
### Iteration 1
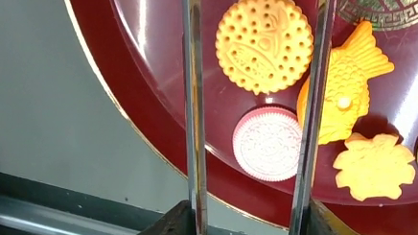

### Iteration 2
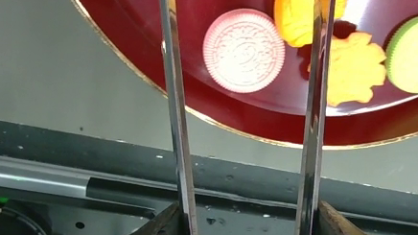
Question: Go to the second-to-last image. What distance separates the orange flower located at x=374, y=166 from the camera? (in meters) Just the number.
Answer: 0.205


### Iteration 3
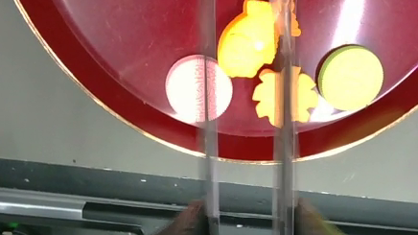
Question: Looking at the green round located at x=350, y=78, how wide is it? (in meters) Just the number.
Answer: 0.043


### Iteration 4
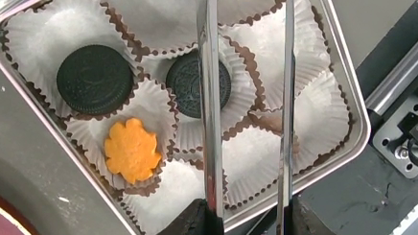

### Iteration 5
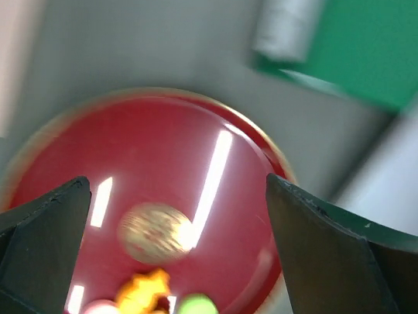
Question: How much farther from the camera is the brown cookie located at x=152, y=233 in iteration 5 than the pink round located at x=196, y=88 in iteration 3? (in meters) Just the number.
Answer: 0.067

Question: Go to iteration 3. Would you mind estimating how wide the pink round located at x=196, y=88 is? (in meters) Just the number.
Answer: 0.044

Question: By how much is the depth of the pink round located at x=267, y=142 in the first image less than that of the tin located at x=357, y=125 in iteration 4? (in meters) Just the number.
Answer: 0.069

